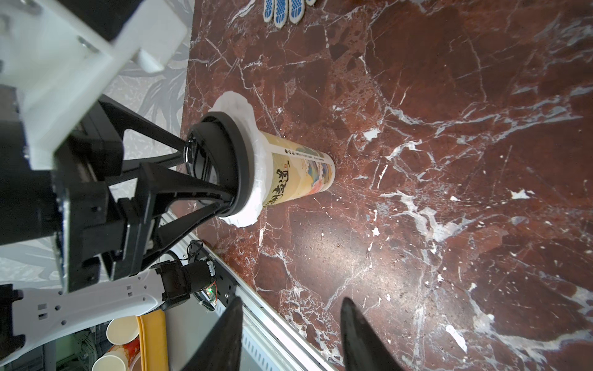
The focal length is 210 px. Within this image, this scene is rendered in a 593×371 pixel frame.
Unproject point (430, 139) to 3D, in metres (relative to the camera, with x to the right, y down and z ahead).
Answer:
(0.165, -0.051, 0.244)

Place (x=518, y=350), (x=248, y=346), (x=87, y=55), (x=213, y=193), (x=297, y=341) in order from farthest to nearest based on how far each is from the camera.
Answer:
1. (x=248, y=346)
2. (x=297, y=341)
3. (x=518, y=350)
4. (x=213, y=193)
5. (x=87, y=55)

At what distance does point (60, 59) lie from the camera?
0.09 metres

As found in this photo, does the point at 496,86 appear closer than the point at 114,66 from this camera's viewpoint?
No

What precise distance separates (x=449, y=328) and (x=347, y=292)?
0.399ft

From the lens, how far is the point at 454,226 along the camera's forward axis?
0.764ft

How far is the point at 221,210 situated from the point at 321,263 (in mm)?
218

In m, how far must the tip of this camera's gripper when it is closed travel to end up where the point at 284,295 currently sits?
0.32

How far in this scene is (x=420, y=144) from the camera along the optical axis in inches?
9.86

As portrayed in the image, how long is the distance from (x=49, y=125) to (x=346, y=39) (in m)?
0.33

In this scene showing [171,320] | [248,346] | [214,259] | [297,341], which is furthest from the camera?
[171,320]

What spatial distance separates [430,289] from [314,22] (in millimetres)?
389

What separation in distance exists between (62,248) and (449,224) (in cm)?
32.8

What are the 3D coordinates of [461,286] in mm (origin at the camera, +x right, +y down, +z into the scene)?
(191, 103, 231)

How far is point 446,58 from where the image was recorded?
9.16 inches

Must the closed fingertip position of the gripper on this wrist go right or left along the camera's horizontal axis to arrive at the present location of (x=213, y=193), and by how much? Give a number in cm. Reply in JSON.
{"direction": "left", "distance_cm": 5.9}

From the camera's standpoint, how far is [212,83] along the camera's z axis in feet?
1.67

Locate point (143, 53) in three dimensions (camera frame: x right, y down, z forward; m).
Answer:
(-0.067, -0.056, 0.095)

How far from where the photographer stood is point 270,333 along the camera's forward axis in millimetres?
411

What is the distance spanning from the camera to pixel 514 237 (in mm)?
205

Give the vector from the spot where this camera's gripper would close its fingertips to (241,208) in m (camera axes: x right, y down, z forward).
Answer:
(-0.043, -0.032, 0.089)

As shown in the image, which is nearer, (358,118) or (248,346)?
(358,118)

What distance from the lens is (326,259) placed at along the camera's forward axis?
13.08 inches

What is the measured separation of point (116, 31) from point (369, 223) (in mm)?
294

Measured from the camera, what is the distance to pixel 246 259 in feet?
1.48

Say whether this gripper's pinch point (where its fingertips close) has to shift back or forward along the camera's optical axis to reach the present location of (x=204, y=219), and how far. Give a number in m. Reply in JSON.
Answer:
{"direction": "forward", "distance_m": 0.073}

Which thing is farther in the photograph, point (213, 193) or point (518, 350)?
point (518, 350)
